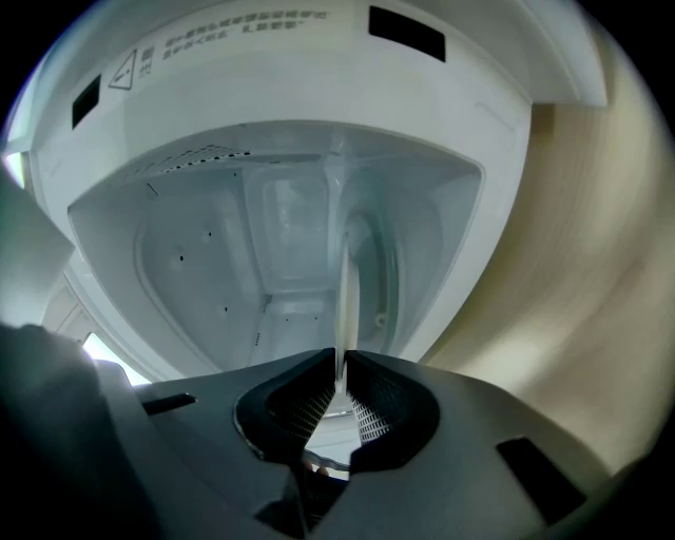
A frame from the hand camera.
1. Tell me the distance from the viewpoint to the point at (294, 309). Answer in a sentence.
The point at (294, 309) sits about 33.6cm away.
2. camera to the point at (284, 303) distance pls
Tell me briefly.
34.3cm from the camera.
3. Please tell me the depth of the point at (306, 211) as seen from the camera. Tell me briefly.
Roughly 28.1cm from the viewpoint.
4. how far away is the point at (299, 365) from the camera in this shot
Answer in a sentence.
The camera is 7.7cm from the point at (299, 365).
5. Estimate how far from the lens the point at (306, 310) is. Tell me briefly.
Approximately 33.7cm.
